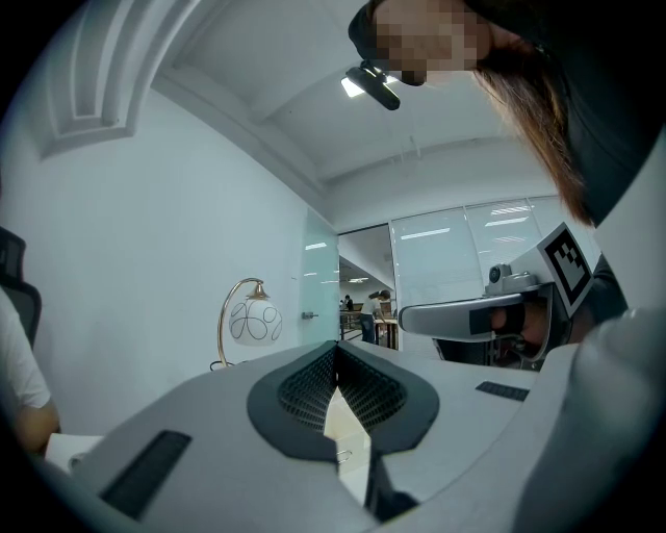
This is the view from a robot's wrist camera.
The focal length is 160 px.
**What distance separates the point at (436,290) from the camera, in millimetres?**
About 1698 mm.

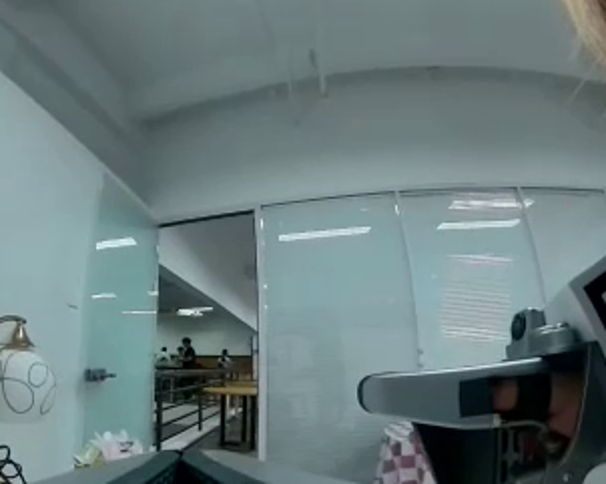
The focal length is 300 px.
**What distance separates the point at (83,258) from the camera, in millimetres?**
About 1434 mm.

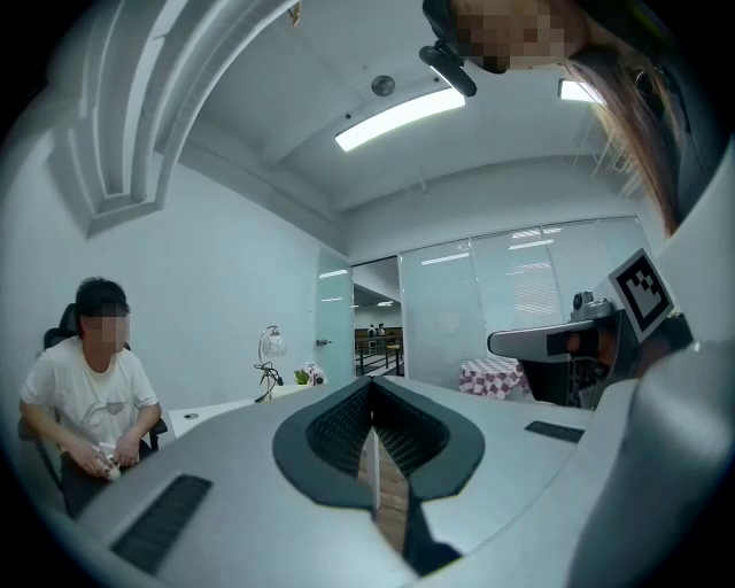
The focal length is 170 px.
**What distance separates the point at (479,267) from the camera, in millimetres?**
About 2054 mm.

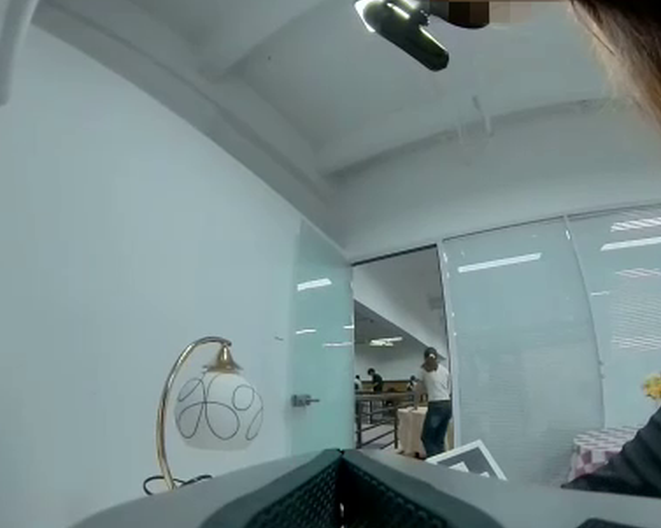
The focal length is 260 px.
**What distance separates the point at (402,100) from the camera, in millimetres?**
About 2322 mm.

